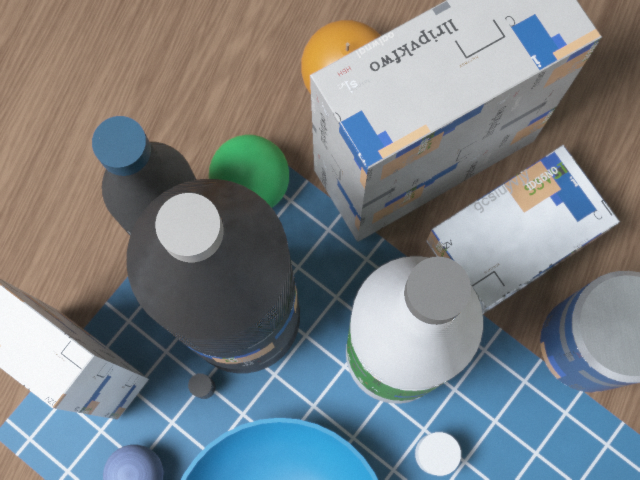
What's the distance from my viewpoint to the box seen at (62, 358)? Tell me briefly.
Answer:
The depth is 0.581 m.
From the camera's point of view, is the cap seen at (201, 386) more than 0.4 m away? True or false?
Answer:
True
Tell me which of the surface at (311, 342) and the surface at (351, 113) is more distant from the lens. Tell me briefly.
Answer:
That's the surface at (311, 342).
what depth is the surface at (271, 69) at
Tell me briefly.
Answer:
Approximately 0.812 m.
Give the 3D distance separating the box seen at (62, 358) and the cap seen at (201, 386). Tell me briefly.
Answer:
Straight line: 0.167 m.
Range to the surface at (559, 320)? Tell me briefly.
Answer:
Estimated at 0.701 m.
